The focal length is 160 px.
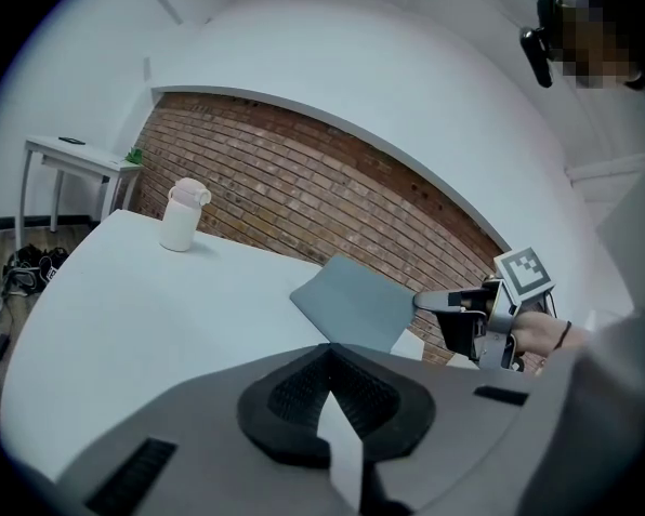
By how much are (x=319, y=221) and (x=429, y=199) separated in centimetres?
62.0

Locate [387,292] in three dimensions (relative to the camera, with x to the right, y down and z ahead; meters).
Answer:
(0.112, 0.059, 0.265)

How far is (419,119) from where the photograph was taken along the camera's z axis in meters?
0.600

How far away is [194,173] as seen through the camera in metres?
0.822

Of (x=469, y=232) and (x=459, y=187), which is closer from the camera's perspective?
(x=459, y=187)

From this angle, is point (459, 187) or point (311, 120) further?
point (311, 120)

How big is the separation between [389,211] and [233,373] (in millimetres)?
889

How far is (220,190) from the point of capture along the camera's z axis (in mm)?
828

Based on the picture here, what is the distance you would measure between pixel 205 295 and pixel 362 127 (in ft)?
2.831

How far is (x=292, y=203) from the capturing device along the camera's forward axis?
0.821m

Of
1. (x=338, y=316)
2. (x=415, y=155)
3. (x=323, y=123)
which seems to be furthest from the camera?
(x=323, y=123)

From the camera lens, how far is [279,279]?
1.388ft

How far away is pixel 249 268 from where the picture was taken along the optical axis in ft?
1.255

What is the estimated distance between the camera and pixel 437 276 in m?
0.829

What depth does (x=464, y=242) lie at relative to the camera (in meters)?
0.796

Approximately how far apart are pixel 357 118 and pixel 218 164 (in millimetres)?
818

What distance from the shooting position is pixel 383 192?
793 millimetres

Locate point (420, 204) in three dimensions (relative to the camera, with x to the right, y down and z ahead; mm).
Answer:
(533, -291, 789)

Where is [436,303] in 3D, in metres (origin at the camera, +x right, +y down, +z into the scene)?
(0.161, 0.064, 0.199)

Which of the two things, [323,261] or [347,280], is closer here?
[347,280]

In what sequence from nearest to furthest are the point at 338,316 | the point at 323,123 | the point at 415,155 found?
the point at 338,316 < the point at 415,155 < the point at 323,123

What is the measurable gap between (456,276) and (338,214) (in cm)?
80.2

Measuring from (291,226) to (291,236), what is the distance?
0.167 ft
